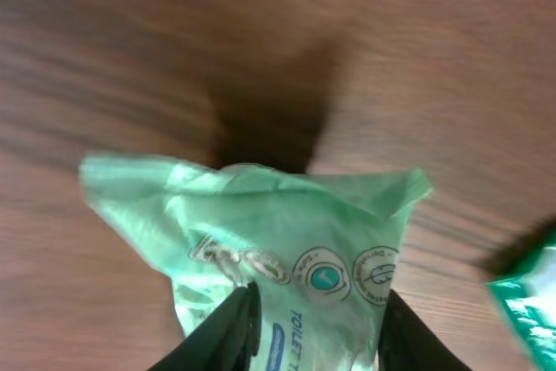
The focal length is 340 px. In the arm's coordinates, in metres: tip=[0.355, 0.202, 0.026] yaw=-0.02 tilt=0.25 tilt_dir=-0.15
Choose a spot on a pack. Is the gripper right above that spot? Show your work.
Pack: pixel (290, 237)
Spot straight below the gripper: (308, 307)
Offset right in the picture ≈ -0.002 m
Offset up in the picture ≈ 0.018 m
Picture right, in the arm's axes = (cos(yaw), sin(yaw)) = (cos(-0.02), sin(-0.02)) = (1.000, -0.020)
Picture up, in the arm's axes = (-sin(yaw), cos(yaw)) = (0.020, 1.000)
Move = offset right · picture right + offset up · picture up = -0.002 · (1.000, -0.020) + 0.018 · (0.020, 1.000) = (-0.002, 0.018) m
Target = tip + move = (0.355, 0.202) + (-0.002, 0.018) = (0.353, 0.220) m
Distance to move = √((-0.002)² + 0.018²) = 0.018 m
Lined up (within 0.02 m)? 0.018 < 0.02, so yes
